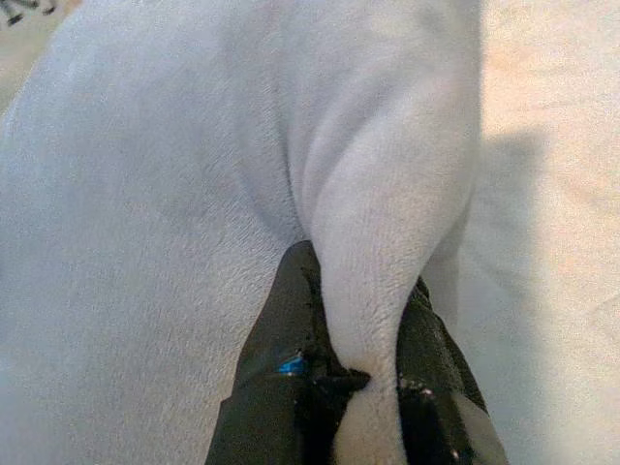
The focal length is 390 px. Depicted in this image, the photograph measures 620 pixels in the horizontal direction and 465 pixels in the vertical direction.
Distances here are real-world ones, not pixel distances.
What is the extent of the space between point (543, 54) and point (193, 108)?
40.1cm

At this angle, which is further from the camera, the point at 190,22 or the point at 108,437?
the point at 190,22

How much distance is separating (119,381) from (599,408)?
0.225 metres

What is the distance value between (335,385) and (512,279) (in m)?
0.238

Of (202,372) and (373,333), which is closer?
(373,333)

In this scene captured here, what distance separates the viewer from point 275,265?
0.322ft

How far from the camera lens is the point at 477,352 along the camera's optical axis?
238 millimetres

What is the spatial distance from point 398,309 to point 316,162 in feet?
0.126

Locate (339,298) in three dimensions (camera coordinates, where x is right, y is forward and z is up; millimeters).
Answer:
(5, 64, -11)

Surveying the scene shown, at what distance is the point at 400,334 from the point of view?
0.200 feet

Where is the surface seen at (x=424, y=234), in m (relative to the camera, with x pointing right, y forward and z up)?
(0.019, 0.065, -0.001)

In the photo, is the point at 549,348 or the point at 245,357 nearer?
the point at 245,357

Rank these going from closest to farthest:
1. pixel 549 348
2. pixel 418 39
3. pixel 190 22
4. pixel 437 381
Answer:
1. pixel 437 381
2. pixel 418 39
3. pixel 190 22
4. pixel 549 348

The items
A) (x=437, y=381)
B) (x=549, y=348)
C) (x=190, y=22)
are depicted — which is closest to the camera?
(x=437, y=381)

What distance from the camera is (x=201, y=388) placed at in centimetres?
9.1

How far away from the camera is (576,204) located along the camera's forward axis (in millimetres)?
271

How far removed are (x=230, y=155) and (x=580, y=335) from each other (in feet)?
0.735

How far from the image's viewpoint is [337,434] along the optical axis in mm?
60

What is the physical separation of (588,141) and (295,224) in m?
0.303

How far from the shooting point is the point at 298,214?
3.65 inches

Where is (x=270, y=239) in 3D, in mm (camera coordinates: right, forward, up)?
(-10, 101, -3)

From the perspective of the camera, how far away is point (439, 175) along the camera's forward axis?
0.070 m

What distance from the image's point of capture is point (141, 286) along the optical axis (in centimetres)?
10.3
